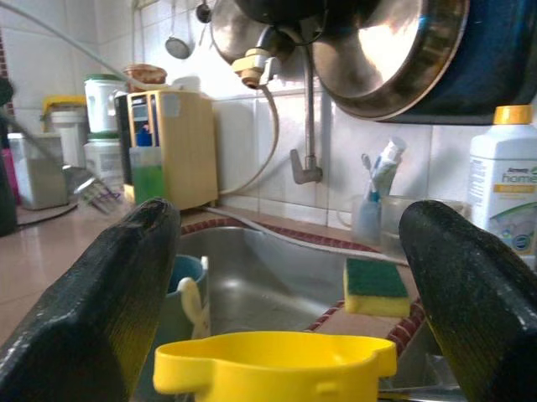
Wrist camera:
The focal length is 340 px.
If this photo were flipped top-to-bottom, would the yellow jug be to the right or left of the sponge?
left
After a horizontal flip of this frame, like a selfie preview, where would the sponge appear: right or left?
left
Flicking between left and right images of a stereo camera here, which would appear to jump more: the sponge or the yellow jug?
the yellow jug
